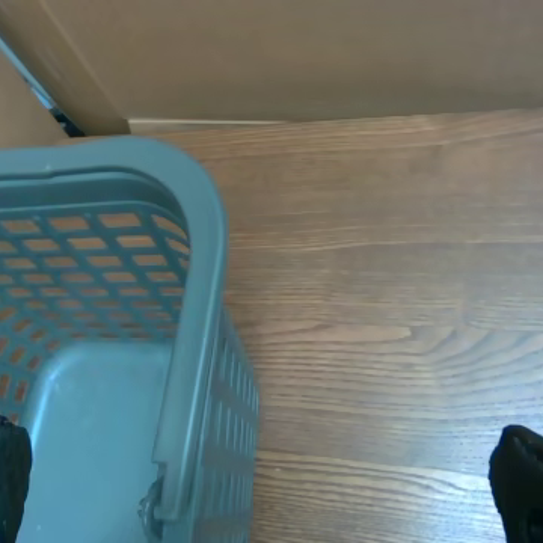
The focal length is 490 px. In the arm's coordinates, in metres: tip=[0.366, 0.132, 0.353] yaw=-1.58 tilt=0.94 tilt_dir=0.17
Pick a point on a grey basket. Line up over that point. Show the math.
Grey basket: pixel (201, 302)
Spot straight below the gripper: (348, 503)
Gap right in the picture ≈ -0.041 m
Gap up in the picture ≈ 0.068 m
Picture right, in the arm's axes = (cos(yaw), sin(yaw)) = (cos(-1.58), sin(-1.58)) = (-0.009, -1.000)
Picture up, in the arm's axes = (-sin(yaw), cos(yaw)) = (1.000, -0.009)
Move = gap right · picture right + gap up · picture up = -0.041 · (-0.009, -1.000) + 0.068 · (1.000, -0.009) = (0.068, 0.040) m
New position = tip + move = (0.366, 0.132) + (0.068, 0.040) = (0.434, 0.172) m
Length of the move = √(0.068² + 0.040²) = 0.079 m
Lined up before moving (within 0.02 m)? 0.079 ≥ 0.02, so no
